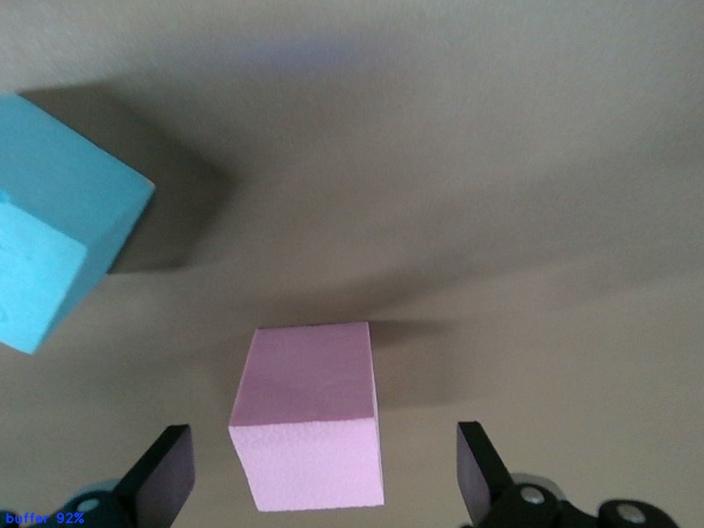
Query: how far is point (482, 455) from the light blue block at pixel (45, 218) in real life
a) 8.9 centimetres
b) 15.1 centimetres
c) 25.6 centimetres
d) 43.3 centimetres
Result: b)
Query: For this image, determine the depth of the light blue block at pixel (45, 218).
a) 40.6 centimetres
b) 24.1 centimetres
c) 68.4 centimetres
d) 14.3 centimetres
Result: d)
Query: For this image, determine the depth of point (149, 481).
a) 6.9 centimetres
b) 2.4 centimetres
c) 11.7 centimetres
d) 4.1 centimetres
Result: c)
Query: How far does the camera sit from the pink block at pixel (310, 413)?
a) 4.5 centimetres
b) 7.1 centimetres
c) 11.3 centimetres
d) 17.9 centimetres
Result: d)
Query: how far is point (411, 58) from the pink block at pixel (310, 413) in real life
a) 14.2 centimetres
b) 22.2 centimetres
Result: a)
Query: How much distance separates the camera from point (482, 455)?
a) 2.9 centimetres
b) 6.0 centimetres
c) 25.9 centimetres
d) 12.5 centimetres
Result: d)
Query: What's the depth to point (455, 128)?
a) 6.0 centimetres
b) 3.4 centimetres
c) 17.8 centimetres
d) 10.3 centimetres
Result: c)
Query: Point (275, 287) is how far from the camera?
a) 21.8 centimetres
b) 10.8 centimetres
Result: a)
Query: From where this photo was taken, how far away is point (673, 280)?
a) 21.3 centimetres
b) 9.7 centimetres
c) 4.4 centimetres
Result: a)
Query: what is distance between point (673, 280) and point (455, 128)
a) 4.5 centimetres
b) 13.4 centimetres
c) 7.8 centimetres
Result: b)
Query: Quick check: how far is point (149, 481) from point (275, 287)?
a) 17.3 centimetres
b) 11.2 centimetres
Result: b)
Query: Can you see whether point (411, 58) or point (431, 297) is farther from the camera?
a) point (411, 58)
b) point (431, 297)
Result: b)
